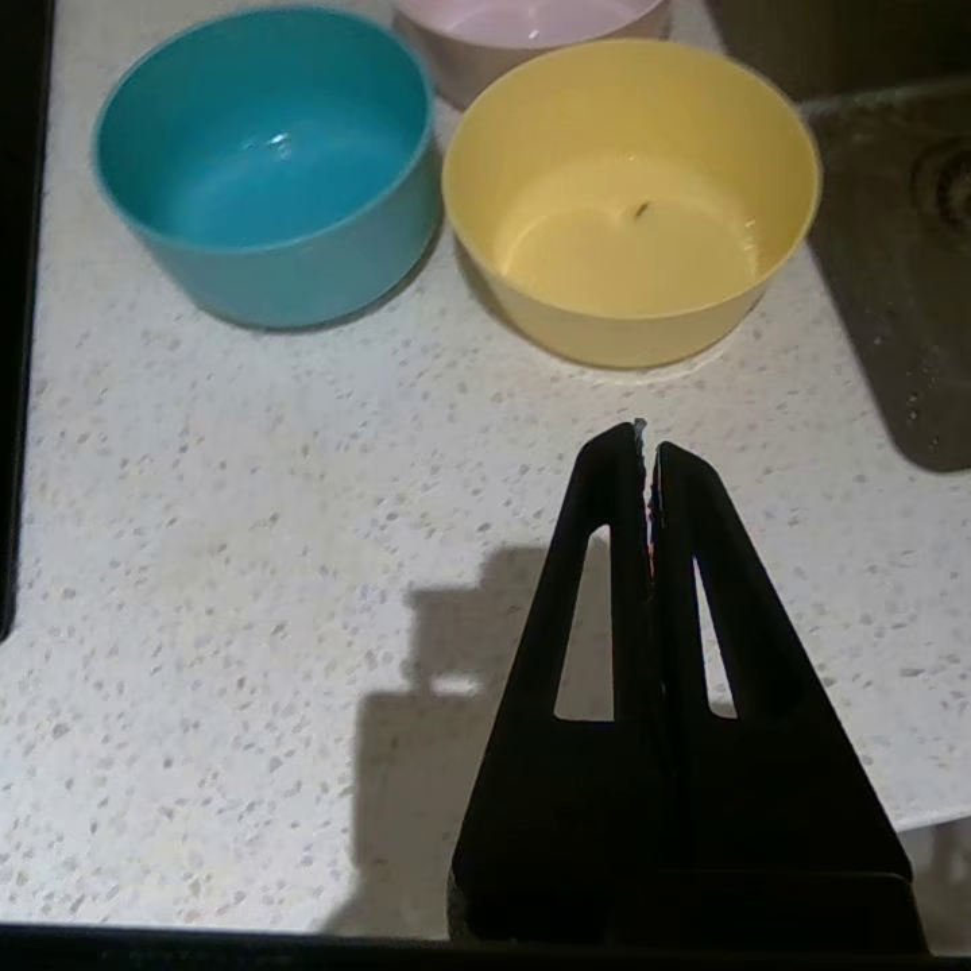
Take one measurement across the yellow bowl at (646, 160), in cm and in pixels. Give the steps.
Real size: about 12.0 cm
Endpoints: (518, 327), (725, 58)
Apparent size = sqrt((725 - 518)^2 + (327 - 58)^2) = 339 px
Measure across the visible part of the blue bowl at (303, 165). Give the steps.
Real size: about 11.1 cm
Endpoints: (100, 182), (436, 155)
Apparent size = sqrt((436 - 100)^2 + (182 - 155)^2) = 337 px
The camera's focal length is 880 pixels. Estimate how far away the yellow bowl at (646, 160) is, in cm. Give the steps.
Distance = focal length * real size / apparent size = 880 * 12.0 / 339 = 31.2 cm
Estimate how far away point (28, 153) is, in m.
0.356
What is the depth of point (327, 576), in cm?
28.3
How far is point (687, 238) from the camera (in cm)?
32.8
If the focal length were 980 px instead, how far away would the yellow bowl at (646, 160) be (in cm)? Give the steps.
Distance = focal length * real size / apparent size = 980 * 12.0 / 339 = 34.7 cm
